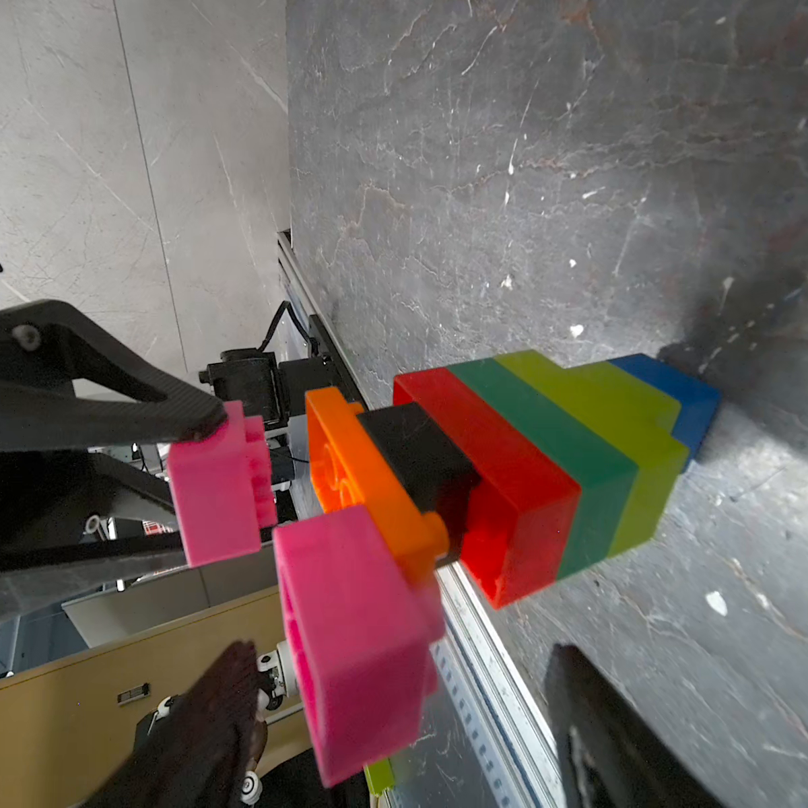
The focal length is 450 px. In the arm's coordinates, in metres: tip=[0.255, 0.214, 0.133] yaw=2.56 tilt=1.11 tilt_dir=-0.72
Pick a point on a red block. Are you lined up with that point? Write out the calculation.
Red block: pixel (523, 500)
Going straight down, the gripper lands at: (761, 511)
Gap right in the image ≈ -0.015 m
Gap up in the image ≈ 0.019 m
Image right, in the arm's axes = (cos(yaw), sin(yaw)) = (cos(2.56), sin(2.56)) = (-0.836, 0.549)
Image up, in the arm's axes = (-sin(yaw), cos(yaw)) = (-0.549, -0.836)
Move = gap right × image right + gap up × image up = -0.015 × (-0.836, 0.549) + 0.019 × (-0.549, -0.836) = (0.002, -0.024) m
Goal = tip + move = (0.255, 0.214) + (0.002, -0.024) = (0.257, 0.190) m
Length of the move = √(0.002² + (-0.024)²) = 0.024 m
Lined up (within 0.02 m)? 0.024 ≥ 0.02, so no
